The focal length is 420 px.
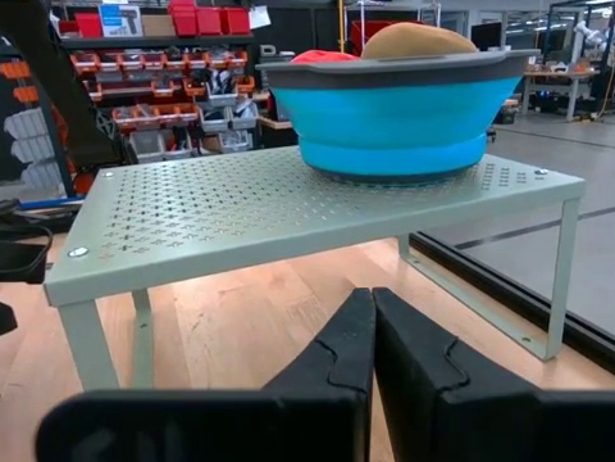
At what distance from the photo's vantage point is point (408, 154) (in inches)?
10.33

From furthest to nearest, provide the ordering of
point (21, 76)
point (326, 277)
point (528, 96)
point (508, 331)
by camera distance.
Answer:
1. point (528, 96)
2. point (21, 76)
3. point (326, 277)
4. point (508, 331)

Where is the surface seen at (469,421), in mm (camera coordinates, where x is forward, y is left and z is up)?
(47, -19, -22)

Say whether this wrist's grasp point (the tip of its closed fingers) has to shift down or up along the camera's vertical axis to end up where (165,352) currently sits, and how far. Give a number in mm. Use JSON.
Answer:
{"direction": "down", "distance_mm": 90}

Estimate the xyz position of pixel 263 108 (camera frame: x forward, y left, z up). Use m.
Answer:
(2.740, 0.284, 0.800)

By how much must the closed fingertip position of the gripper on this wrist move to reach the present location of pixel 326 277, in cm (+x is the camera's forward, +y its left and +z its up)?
(38.0, -0.6, -3.5)

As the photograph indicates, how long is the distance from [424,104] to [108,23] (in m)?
2.530

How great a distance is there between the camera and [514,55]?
0.228 m

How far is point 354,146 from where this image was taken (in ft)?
0.882

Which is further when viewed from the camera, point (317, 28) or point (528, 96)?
point (528, 96)

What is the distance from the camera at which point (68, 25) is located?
2265mm

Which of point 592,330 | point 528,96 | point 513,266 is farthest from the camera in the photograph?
point 528,96

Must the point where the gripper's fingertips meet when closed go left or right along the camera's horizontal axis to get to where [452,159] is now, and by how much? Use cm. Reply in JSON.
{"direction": "right", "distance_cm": 8.0}

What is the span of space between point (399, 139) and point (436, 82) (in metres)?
0.043

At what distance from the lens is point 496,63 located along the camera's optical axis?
0.726 ft

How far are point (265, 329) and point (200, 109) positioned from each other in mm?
2351

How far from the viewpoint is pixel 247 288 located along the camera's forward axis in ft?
1.575

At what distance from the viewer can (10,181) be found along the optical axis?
3.750 metres

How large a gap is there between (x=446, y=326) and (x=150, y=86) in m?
2.501

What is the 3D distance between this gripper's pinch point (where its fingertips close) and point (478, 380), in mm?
51

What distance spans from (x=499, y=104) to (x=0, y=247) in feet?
1.214

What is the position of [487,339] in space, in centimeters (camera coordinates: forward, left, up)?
(35.9, -16.1, -9.7)

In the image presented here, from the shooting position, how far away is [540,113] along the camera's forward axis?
6.400 meters

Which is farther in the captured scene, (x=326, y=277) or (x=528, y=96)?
(x=528, y=96)

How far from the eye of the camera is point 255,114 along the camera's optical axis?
260.2cm

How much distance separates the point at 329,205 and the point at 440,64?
0.323ft

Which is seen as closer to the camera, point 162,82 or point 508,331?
point 508,331
